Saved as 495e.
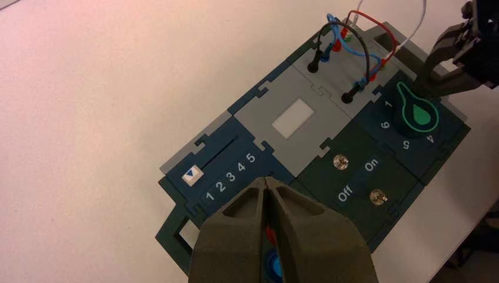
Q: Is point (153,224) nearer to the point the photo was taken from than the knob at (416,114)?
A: nope
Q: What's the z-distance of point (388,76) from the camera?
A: 321 mm
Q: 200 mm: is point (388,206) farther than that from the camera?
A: yep
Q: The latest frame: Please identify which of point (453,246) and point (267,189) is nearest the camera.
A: point (267,189)
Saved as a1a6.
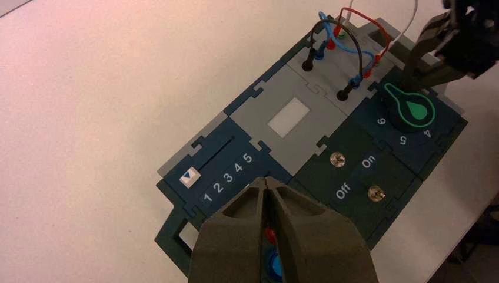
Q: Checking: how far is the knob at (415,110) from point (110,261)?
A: 418 mm
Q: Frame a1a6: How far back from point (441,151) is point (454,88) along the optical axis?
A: 123 mm
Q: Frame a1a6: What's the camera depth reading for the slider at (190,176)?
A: 272 mm
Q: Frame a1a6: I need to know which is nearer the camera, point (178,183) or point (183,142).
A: point (178,183)
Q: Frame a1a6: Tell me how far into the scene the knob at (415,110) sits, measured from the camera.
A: 285 mm
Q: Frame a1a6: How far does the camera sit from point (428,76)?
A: 267 mm
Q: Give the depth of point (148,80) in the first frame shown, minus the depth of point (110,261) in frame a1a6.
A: 69 mm
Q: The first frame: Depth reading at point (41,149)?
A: 362 mm
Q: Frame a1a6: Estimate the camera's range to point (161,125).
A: 384 mm
